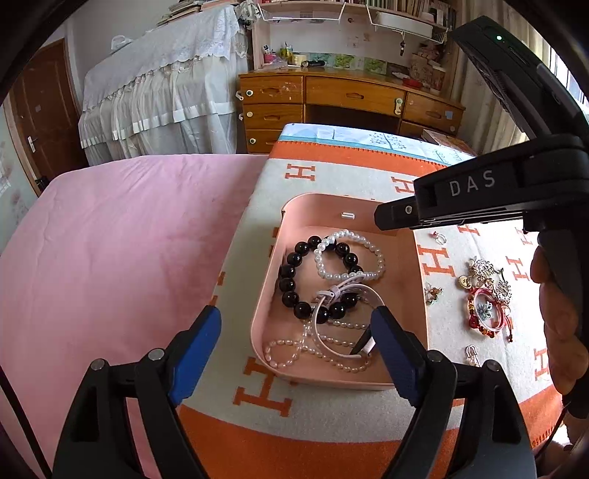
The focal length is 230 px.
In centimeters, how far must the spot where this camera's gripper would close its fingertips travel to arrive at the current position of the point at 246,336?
8.1

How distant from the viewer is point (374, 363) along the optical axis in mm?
165

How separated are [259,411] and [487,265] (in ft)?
1.03

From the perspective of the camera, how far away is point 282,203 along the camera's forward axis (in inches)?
11.57

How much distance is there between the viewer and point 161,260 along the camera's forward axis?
396 mm

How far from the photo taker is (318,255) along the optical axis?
0.701ft

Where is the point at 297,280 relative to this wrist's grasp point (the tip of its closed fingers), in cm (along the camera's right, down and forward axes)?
(0.4, -0.5, 8.6)

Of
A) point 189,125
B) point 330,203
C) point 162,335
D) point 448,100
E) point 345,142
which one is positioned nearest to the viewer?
point 330,203

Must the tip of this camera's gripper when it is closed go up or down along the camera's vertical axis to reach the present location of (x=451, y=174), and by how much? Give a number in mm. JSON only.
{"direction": "up", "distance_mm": 62}

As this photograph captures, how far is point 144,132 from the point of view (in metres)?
1.04

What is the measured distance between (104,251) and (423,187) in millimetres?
615

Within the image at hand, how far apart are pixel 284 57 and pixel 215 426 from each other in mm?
1656

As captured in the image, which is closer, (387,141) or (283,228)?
(283,228)

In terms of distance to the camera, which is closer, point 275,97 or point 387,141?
point 387,141

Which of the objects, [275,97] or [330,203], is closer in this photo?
[330,203]

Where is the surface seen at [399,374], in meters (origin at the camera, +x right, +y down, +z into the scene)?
(0.041, 0.048, 0.071)

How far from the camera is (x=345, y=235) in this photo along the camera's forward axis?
0.769 feet

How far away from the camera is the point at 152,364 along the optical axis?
0.207ft

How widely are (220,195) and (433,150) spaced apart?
531mm

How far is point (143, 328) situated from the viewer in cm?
30.5

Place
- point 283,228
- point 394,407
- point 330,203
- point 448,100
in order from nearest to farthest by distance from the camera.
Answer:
point 394,407 → point 283,228 → point 330,203 → point 448,100

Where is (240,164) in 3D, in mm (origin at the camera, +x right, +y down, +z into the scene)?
(-150, -239, 596)

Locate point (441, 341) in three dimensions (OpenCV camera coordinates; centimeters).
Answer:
(14.2, 8.8, 17.2)

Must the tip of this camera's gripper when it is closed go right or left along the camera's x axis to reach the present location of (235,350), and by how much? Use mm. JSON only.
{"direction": "left", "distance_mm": 50}

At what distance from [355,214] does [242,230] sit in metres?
0.13

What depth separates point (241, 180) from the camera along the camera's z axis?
54.7cm

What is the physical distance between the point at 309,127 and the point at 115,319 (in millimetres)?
579
